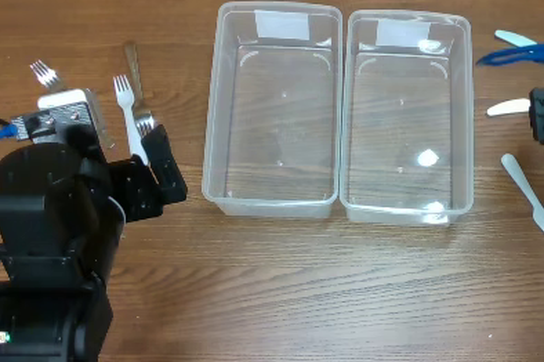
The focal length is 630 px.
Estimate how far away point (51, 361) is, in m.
0.416
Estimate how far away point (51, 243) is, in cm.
43.6
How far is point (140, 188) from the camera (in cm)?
56.6
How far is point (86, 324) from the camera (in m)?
0.434
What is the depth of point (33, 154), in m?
0.453
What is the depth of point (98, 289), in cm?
45.9
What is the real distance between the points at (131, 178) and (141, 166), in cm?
1.5
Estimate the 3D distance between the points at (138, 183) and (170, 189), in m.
0.038
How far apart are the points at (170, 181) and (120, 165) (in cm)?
5.3
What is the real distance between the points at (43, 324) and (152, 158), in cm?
19.9
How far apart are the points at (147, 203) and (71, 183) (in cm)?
13.7
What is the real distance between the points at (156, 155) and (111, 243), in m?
0.100
